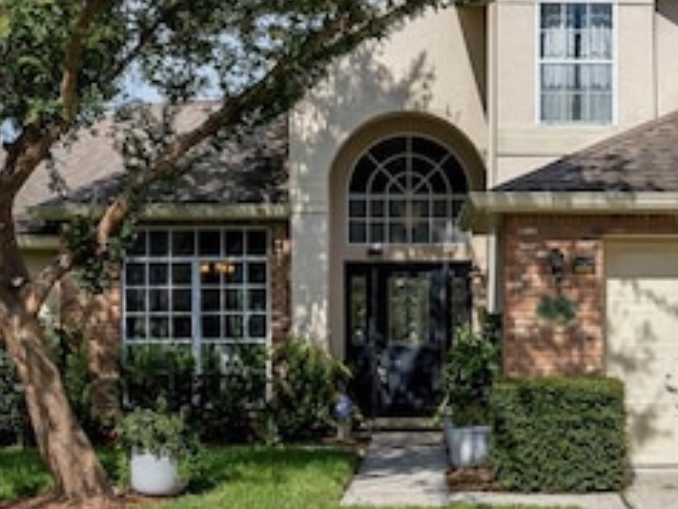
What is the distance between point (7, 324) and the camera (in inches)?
469

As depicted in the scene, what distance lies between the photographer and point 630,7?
49.2 feet

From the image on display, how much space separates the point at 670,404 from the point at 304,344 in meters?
5.03

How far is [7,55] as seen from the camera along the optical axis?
10132 millimetres

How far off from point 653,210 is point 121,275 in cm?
740

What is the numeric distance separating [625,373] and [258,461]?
12.9ft

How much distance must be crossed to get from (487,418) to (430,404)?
15.6 feet

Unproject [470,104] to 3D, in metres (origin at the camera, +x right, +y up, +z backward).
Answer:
(1.65, 1.89, -16.40)

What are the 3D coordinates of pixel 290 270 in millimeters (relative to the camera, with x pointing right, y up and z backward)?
(-575, -181, -16486)

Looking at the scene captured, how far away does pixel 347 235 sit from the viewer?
57.3 feet

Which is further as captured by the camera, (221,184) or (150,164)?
(221,184)

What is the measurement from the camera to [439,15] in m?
16.3

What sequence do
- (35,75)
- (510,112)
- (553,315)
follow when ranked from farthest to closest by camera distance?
(510,112) → (553,315) → (35,75)

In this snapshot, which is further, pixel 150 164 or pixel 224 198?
pixel 224 198

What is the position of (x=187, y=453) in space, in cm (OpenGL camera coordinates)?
(-132, -176, -1222)

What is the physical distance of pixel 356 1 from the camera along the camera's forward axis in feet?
39.1

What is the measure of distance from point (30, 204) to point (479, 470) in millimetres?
8297

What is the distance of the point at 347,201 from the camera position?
690 inches

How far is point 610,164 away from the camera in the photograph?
507 inches

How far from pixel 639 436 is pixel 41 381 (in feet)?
18.3

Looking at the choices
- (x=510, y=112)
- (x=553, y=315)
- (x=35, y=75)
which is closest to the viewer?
(x=35, y=75)

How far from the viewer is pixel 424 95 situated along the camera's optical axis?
16410 millimetres

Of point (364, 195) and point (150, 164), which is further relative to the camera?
point (364, 195)
